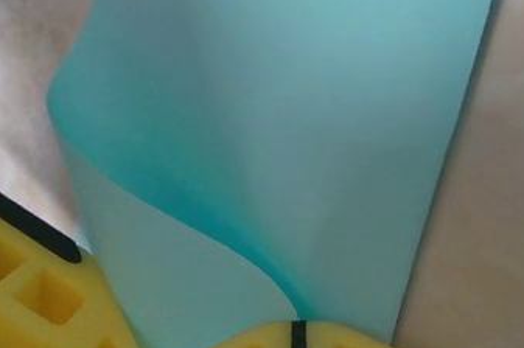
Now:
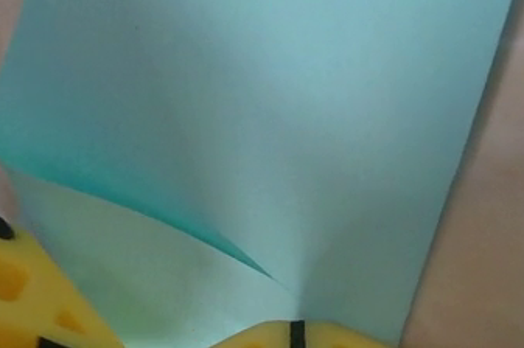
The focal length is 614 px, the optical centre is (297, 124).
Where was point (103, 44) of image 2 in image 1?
[152, 40]
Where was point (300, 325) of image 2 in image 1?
on the gripper
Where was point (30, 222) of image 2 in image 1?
[90, 213]
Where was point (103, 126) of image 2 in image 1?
[152, 117]
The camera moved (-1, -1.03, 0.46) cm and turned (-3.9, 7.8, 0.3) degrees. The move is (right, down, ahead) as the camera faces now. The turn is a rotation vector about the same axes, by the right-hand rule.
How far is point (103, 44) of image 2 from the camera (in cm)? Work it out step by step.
Match in image 1: (152, 40)
Lens distortion: small
Corrected for the turn = (152, 40) rotated by (3.9, -7.8, -0.3) degrees = (57, -7)
Parallax in y = -7 − 44 = -51 px
Pixels from centre = -7 − 124 = -131 px
Depth = (focal length × move down − pixels from centre × move ahead) ÷ parallax = (614 × (-1.03) − (-131) × 0.46) ÷ (-51) = (-632.42 − (-60.26)) ÷ (-51) = -572.16 ÷ (-51) = 11.2 cm
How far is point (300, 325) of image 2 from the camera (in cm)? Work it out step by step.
Match in image 1: it moves with the camera, so can't triangulate
Estimated depth ≈ 8.8 cm
